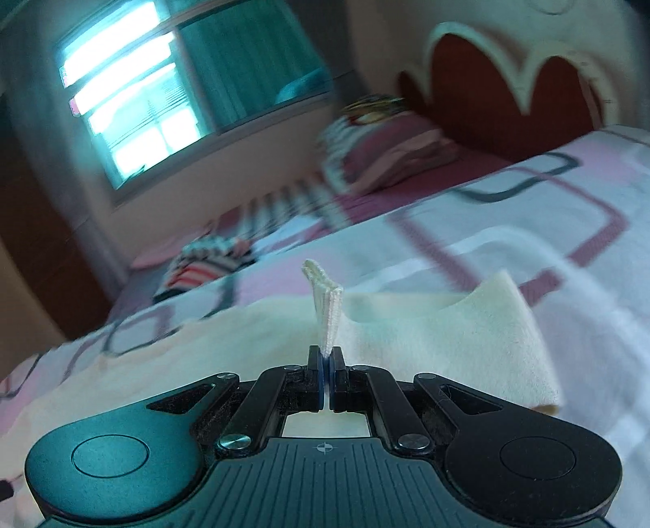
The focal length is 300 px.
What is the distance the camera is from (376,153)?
1134 mm

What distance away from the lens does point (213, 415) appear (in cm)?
6.8

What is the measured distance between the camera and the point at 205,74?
4.621 feet

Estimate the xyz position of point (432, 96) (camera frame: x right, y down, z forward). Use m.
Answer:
(0.535, -0.925, 1.244)

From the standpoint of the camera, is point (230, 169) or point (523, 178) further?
point (230, 169)

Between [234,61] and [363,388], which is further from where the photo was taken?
[234,61]

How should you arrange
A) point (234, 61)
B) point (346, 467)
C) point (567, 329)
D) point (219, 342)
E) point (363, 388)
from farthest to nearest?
point (234, 61), point (219, 342), point (567, 329), point (363, 388), point (346, 467)

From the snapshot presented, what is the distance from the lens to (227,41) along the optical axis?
1.347 meters

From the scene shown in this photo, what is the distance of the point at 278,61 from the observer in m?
1.473

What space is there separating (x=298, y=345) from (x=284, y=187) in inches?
62.75

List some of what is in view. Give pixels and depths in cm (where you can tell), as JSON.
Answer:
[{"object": "held sleeve", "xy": [479, 337], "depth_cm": 19.2}, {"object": "ribbed cuff", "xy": [327, 314]}]

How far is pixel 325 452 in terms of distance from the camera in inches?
2.08

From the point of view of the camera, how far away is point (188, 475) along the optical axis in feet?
0.140

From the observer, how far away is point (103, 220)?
5.159 ft

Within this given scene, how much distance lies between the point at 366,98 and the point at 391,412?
5.256 feet

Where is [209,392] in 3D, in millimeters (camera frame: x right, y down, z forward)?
(-33, 31, 76)

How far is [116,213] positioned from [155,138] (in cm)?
54.9

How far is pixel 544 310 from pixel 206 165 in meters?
1.824
